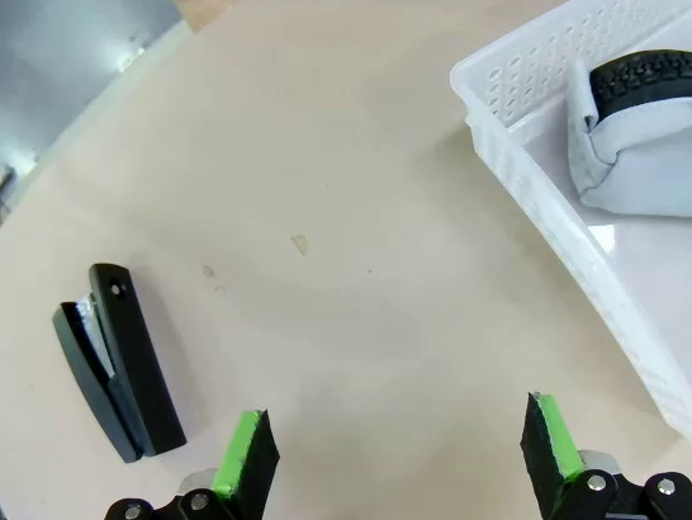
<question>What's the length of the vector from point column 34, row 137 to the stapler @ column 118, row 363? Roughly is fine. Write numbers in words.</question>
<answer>One thousand seven hundred eighty-two millimetres</answer>
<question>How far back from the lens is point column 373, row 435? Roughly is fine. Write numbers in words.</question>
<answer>Two hundred thirty-three millimetres</answer>
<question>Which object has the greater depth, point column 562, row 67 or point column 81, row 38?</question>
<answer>Point column 81, row 38</answer>
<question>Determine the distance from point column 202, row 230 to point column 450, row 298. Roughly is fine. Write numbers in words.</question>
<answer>One hundred fifty-five millimetres</answer>
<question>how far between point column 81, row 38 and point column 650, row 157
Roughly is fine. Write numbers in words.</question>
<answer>One thousand eight hundred forty-eight millimetres</answer>
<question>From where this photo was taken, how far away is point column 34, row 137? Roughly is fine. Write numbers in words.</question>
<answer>One thousand five hundred eight millimetres</answer>
